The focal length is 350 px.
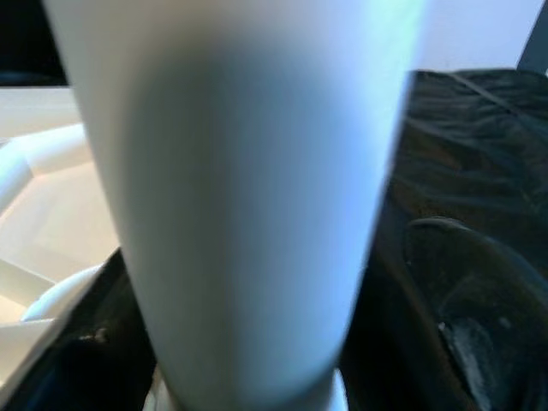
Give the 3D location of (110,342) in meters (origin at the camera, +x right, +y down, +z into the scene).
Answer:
(-0.027, 0.023, 0.057)

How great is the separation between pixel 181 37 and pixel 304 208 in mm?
26

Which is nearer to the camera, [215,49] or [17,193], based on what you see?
[215,49]

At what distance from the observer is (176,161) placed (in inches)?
1.81

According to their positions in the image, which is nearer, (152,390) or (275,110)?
(275,110)

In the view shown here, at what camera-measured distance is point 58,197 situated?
0.893 ft

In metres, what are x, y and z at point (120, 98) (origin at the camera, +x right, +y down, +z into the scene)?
(-0.023, -0.016, 0.052)

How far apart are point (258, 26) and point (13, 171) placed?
328 millimetres

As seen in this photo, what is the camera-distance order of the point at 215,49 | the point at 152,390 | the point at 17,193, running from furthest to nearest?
1. the point at 17,193
2. the point at 152,390
3. the point at 215,49

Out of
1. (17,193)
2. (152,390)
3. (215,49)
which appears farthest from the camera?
(17,193)

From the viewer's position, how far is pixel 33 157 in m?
0.301

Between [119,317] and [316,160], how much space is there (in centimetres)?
4.1

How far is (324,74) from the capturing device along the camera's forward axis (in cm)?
4.5

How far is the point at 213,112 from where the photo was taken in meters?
0.041

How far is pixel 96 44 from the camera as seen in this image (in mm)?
50

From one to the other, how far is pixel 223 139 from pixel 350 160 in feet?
0.091

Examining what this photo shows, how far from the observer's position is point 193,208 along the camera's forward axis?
4.8 cm

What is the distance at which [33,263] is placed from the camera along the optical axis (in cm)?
21.2

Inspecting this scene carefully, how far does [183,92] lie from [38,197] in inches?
11.40

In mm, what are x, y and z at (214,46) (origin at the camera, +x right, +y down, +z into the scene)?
(-7, -18, 39)

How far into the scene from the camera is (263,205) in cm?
4.7
